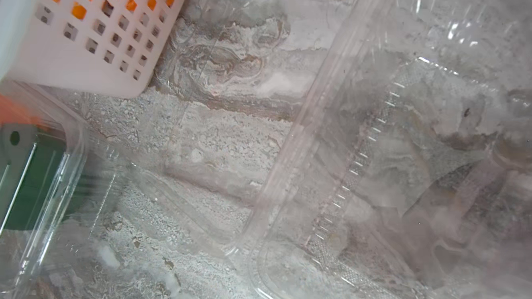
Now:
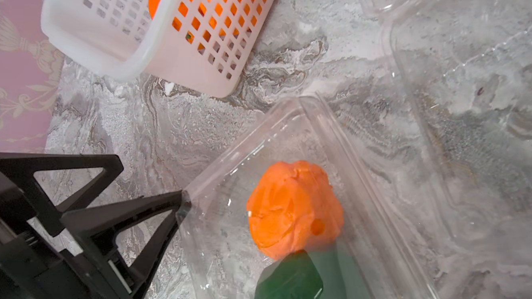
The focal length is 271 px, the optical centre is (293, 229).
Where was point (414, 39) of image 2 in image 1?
[395, 38]
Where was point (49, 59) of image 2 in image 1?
out of view
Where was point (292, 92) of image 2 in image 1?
[246, 84]
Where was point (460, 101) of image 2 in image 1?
[446, 121]
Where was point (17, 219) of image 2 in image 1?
moved
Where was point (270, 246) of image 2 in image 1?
moved
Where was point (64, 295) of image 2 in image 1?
moved
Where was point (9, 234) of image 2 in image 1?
out of view
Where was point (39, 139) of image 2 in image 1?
out of view
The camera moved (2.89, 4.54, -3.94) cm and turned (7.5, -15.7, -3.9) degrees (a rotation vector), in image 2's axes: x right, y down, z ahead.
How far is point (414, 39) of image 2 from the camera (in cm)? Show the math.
Same point in image 1: (395, 38)
Lens distortion: small, but non-square pixels can throw off triangulation
Depth by eye ≈ 20.0 cm
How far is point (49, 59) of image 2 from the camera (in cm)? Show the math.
Same point in image 1: out of view, so can't triangulate
Depth by eye ≈ 57.9 cm
